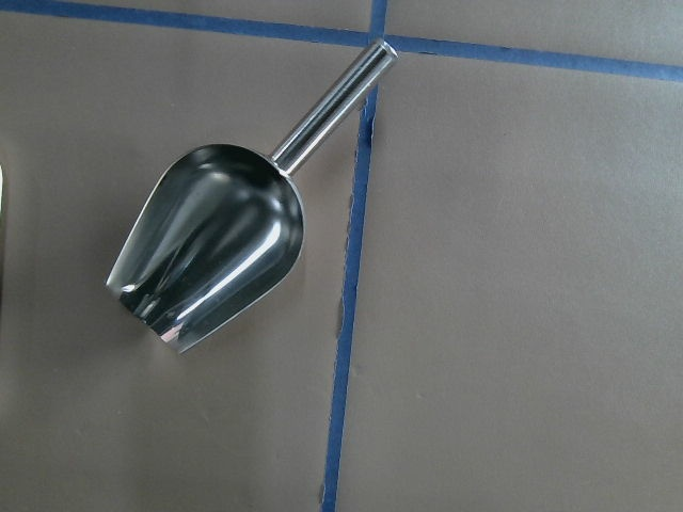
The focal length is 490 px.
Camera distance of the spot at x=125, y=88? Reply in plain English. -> I'd say 0.334 metres.
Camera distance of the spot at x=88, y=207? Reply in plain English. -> I'd say 0.339 metres.
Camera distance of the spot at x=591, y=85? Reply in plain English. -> I'd say 0.338 metres.
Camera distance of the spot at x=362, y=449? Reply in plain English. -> I'd say 0.353 metres.
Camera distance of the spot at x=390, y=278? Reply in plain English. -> I'd say 0.345 metres.
